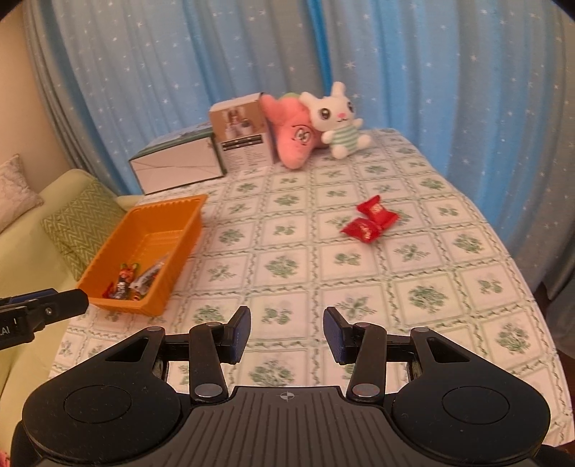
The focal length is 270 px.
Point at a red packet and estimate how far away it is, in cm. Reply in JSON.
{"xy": [362, 229], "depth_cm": 39.9}
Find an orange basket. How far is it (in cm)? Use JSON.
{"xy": [154, 231], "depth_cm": 56.0}
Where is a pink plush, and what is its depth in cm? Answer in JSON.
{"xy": [298, 138], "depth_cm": 62.9}
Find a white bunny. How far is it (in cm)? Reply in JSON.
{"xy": [332, 114], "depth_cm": 56.9}
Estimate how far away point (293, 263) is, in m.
0.41
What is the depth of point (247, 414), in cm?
4.9
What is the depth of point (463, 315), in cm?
28.0
